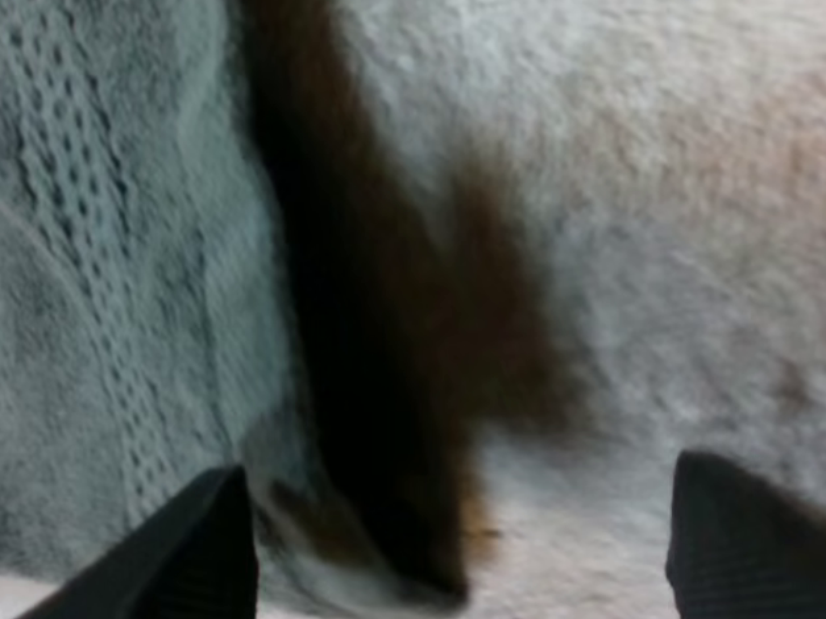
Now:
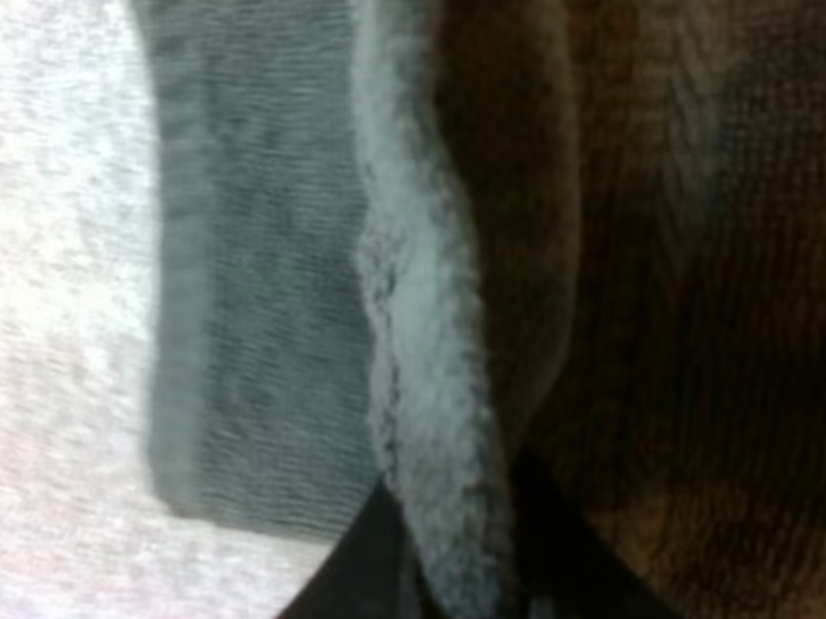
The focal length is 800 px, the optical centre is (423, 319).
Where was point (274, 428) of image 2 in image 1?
out of view
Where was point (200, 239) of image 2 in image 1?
out of view
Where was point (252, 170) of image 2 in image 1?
out of view
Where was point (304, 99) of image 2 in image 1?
out of view
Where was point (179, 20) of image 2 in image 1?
out of view
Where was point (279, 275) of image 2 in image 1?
out of view
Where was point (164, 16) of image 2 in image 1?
out of view
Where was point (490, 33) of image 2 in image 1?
out of view
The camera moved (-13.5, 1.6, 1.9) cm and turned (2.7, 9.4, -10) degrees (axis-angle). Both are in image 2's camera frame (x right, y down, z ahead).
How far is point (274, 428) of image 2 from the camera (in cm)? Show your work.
Match in image 1: out of view, so can't triangulate
Depth by eye ~ 15.1 cm
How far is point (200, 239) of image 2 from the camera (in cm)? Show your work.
Match in image 1: out of view, so can't triangulate
Depth by eye ~ 15.0 cm
